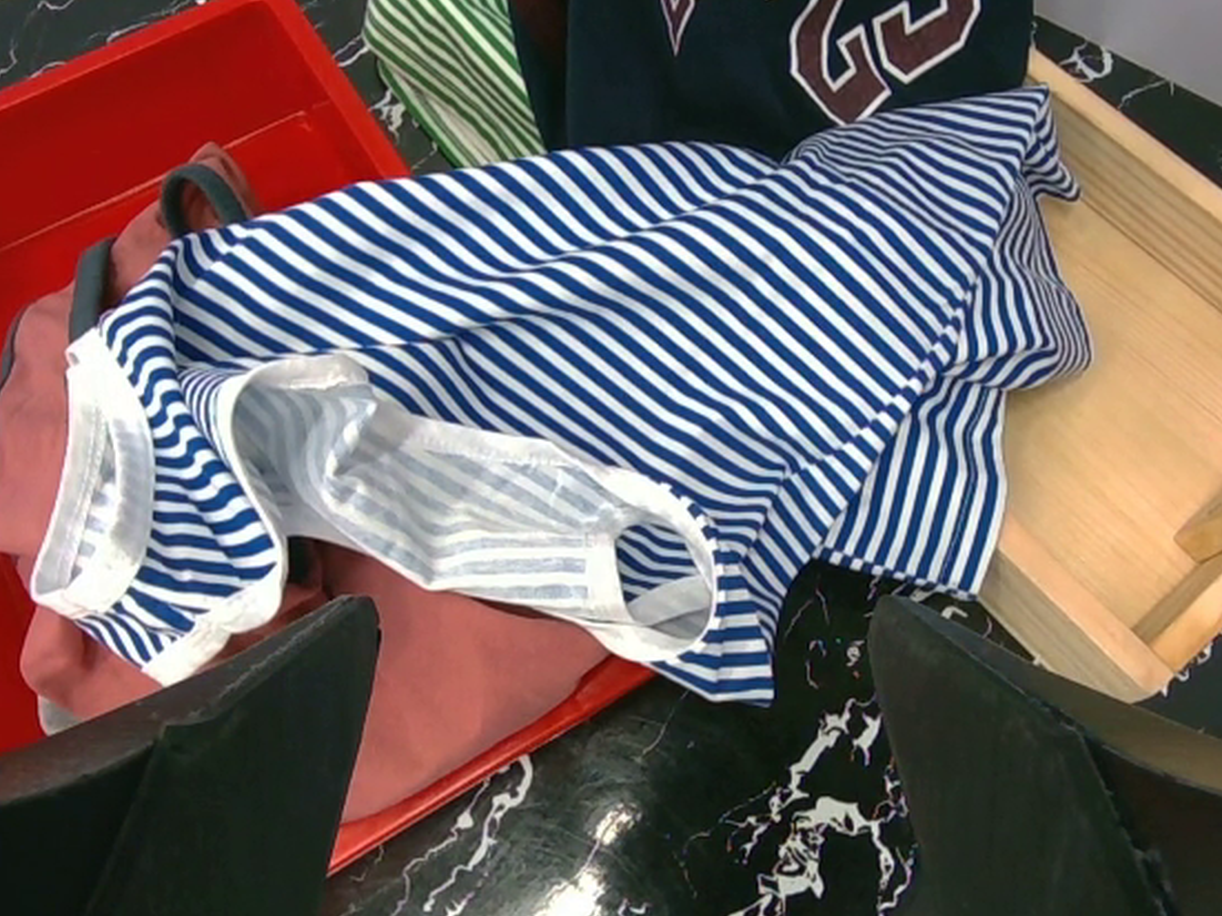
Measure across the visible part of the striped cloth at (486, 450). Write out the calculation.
Physical span ≈ 44.7 cm
Edges: (56, 510), (1080, 369)
Apparent span = √((1080 − 56)² + (510 − 369)²) = 1034 px
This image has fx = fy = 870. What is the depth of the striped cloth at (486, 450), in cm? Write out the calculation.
Distance from the camera = focal length × physical span ÷ apparent span = 870 × 44.7 ÷ 1034 = 37.6 cm
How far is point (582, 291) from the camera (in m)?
0.338
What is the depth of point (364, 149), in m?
0.432
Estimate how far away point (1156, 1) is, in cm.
51.4
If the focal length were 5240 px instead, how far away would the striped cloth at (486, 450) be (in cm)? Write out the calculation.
Distance from the camera = focal length × physical span ÷ apparent span = 5240 × 44.7 ÷ 1034 = 226.5 cm
